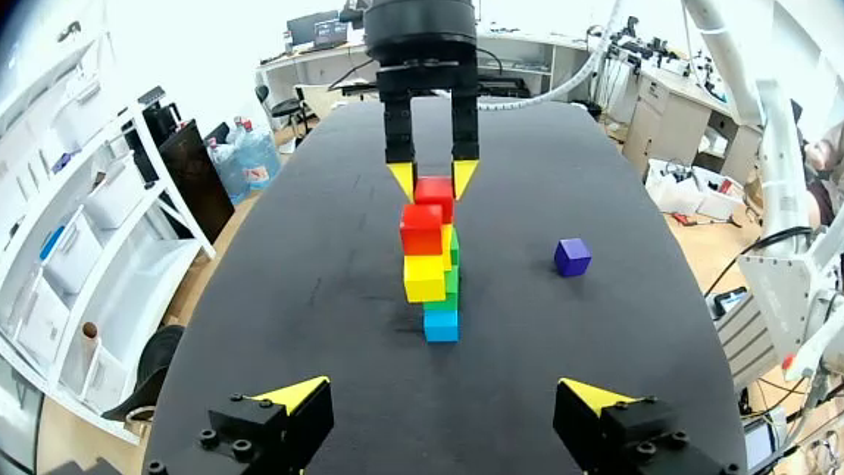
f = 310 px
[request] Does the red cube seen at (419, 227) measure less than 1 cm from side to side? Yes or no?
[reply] no
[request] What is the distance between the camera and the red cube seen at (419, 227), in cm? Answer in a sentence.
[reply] Along the camera's viewing axis, the red cube seen at (419, 227) is 22.4 cm out.
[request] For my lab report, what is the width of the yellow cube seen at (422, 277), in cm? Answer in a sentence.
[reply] The real-world width of the yellow cube seen at (422, 277) is close to 3.0 cm.
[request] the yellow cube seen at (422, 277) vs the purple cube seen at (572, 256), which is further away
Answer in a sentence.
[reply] Seen from the camera, of the yellow cube seen at (422, 277) and the purple cube seen at (572, 256) the further one is the purple cube.
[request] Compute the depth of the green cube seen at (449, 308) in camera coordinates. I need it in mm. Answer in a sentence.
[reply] The estimated depth of the green cube seen at (449, 308) from the camera is 272 mm.
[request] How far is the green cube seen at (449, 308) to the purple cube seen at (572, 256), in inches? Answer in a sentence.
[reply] The segment joining the green cube seen at (449, 308) and the purple cube seen at (572, 256) has a length of 5.9 in.
